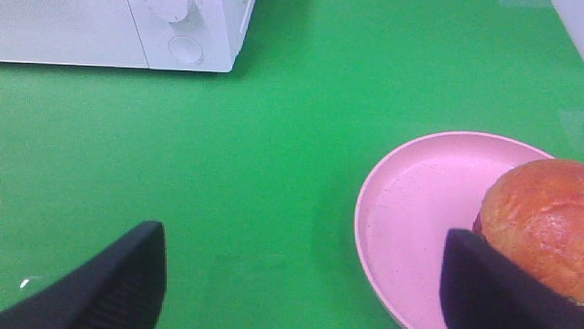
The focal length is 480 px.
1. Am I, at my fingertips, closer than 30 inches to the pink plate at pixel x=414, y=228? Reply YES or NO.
YES
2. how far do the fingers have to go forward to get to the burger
around 6 inches
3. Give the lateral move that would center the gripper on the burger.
right: 6 inches
